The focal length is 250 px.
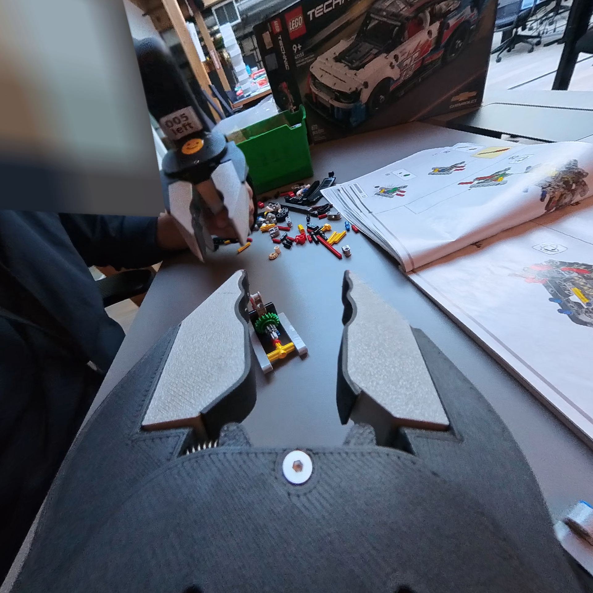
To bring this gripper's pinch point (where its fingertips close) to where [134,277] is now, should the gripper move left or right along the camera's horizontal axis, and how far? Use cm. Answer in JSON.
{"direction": "left", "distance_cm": 31.7}

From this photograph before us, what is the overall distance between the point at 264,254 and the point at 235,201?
4.99 inches

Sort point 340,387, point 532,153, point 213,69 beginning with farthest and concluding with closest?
point 213,69 → point 532,153 → point 340,387

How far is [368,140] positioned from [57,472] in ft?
2.407

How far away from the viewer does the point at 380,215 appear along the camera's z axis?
31.0 cm

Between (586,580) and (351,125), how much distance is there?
2.473 ft

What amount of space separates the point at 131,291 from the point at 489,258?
1.748 feet

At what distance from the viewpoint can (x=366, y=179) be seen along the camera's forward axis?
1.366ft

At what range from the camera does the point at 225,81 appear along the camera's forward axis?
15.919ft

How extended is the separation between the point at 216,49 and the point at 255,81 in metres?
1.994

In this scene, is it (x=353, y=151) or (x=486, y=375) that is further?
(x=353, y=151)

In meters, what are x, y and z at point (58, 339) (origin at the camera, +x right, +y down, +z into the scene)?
(-0.250, 0.045, 0.261)

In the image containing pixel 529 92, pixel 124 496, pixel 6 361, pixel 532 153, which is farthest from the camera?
pixel 529 92

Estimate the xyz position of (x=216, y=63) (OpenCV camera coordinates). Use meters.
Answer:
(-1.450, -4.195, 4.484)

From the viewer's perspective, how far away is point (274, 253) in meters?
0.336

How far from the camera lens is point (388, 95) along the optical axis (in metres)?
0.554

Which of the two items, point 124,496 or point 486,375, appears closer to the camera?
point 124,496

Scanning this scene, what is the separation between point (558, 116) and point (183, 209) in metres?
0.545

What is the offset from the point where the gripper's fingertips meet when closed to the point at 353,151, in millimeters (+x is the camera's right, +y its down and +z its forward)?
(126, -304, 394)

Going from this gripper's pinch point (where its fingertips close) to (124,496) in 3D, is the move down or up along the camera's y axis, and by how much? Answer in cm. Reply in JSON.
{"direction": "down", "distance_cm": 5.3}

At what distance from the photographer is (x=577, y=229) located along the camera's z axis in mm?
207

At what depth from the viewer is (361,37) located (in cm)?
50.6

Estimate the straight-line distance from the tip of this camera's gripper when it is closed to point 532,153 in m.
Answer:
0.306

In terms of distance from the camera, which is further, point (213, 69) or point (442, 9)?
point (213, 69)

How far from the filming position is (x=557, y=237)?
20.8 cm

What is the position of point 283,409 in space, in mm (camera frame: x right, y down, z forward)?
(-10, 82, 181)

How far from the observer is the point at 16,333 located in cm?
23.2
